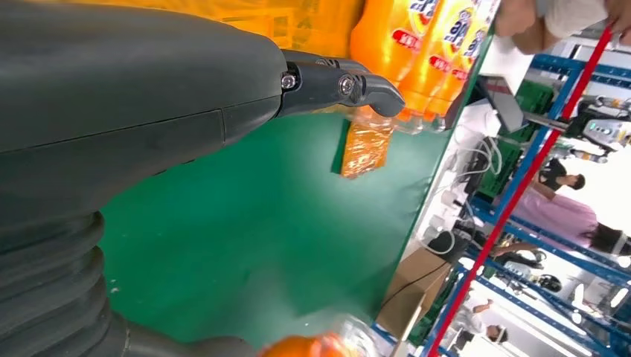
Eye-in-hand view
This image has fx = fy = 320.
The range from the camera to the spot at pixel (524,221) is 6.6 ft.
